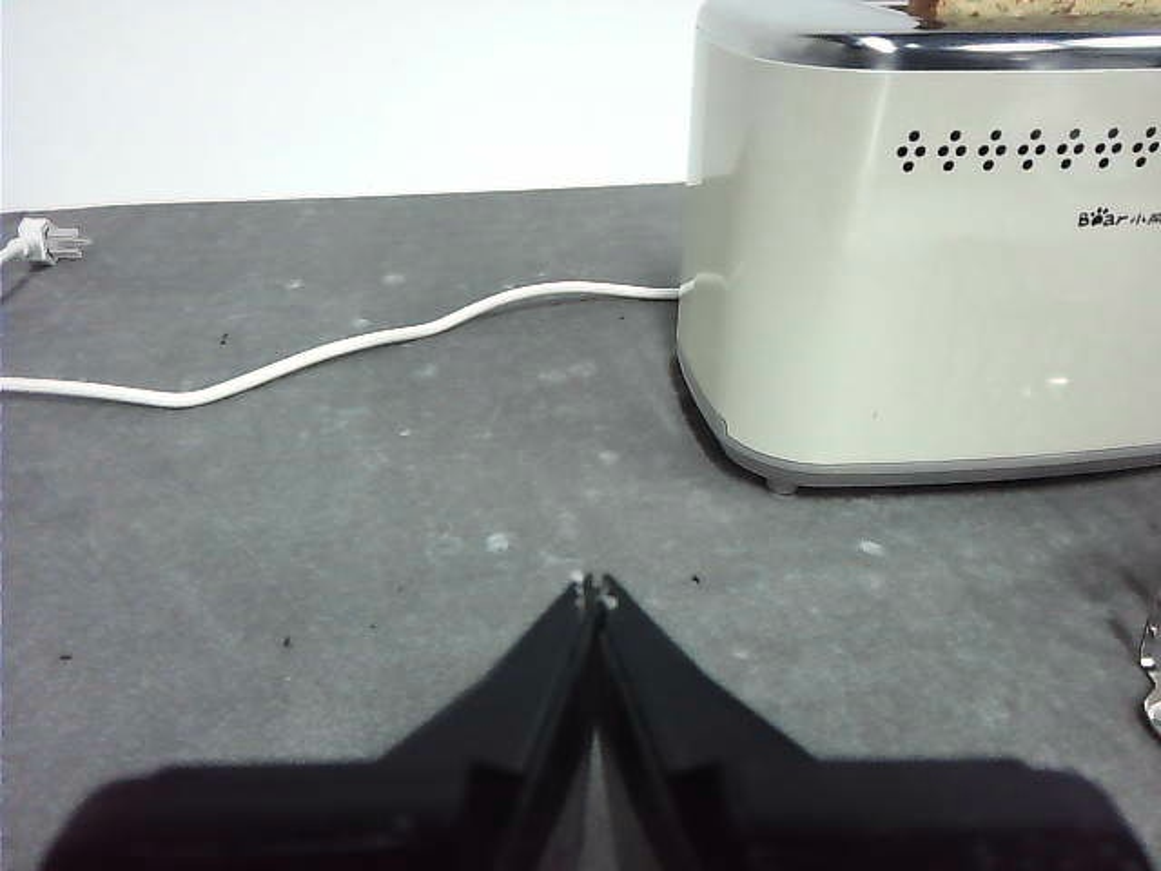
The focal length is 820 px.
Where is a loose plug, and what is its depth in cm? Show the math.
Pixel: (40, 242)
Endpoints: (43, 217), (46, 266)
Size in the image = sqrt((46 - 43)^2 + (266 - 217)^2) = 49 px
Actual size: about 3.4 cm
Distance = focal length * actual size / size in the image = 820 * 3.4 / 49 = 56.9 cm
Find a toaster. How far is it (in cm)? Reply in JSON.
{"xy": [926, 245], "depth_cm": 28.0}
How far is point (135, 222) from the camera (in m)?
0.636
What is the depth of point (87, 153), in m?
0.648
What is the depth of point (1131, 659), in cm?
27.6
